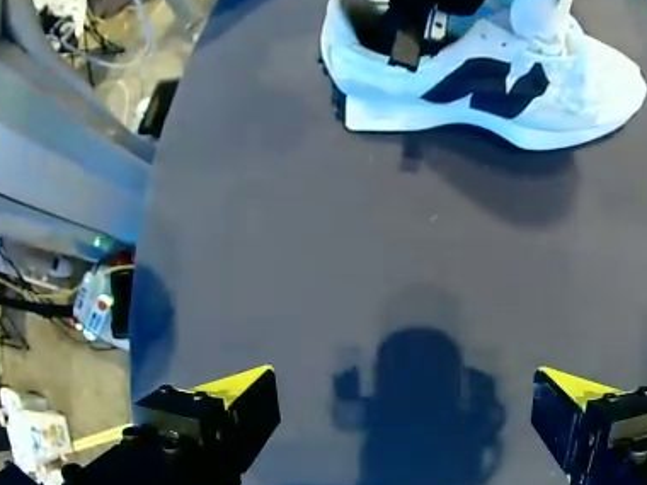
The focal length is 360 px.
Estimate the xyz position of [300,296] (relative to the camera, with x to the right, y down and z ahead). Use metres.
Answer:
(-0.020, 0.045, 0.298)

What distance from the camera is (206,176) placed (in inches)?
13.86

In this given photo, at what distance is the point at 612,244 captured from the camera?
229mm

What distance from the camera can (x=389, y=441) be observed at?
25.3 centimetres

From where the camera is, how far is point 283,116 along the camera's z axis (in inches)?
13.43

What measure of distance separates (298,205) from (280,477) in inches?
9.68

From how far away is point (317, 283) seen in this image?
0.296 meters

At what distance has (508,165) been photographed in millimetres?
269

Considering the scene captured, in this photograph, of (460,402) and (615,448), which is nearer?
(615,448)

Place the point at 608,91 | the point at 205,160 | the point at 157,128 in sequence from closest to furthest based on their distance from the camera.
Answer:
the point at 608,91 → the point at 205,160 → the point at 157,128

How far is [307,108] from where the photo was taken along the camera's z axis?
336mm

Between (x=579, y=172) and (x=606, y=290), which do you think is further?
(x=579, y=172)

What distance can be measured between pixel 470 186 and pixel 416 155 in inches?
2.13

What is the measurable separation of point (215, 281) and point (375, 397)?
0.574ft

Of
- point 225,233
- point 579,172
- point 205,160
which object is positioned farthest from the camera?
point 205,160

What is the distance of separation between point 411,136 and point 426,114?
0.081ft

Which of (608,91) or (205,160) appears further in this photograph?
(205,160)

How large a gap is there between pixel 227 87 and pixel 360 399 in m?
0.347

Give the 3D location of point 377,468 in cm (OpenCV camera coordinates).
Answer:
(3.4, 18.6, 25.1)

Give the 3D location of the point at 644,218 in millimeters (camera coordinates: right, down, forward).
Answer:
(279, -22, 222)

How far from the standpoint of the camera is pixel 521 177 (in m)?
0.264

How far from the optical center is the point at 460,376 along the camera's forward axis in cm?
24.8

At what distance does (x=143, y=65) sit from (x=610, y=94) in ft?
6.895
